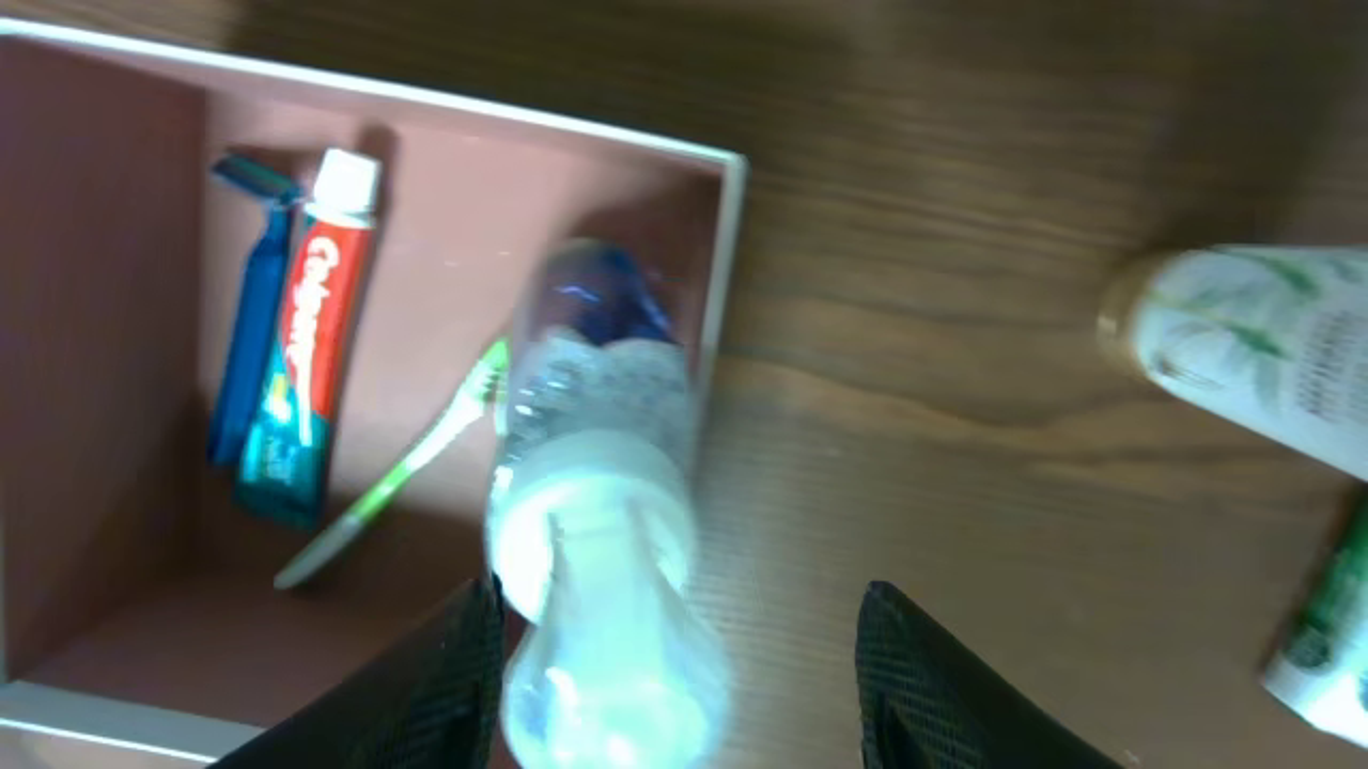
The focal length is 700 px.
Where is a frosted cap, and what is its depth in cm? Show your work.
Position in the image: (349, 171)
Edge pixels: (318, 175), (376, 191)
Apparent size = √((376 - 318)² + (191 - 175)²) = 60 px
Real size ≈ 2.0 cm
Distance = focal length × real size / apparent size = 700 × 2.0 / 60 = 23.3 cm
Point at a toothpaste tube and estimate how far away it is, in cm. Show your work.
Position in the image: (283, 468)
Edge pixels: (276, 329), (343, 342)
Apparent size = √((343 - 276)² + (342 - 329)²) = 68 px
Real size ≈ 2.3 cm
Distance = focal length × real size / apparent size = 700 × 2.3 / 68 = 23.7 cm
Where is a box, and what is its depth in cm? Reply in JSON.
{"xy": [163, 654], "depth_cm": 23.2}
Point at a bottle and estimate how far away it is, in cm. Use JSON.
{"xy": [1232, 321], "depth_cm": 18.6}
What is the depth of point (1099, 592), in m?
0.275
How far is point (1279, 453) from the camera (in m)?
0.259
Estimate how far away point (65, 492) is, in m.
0.210
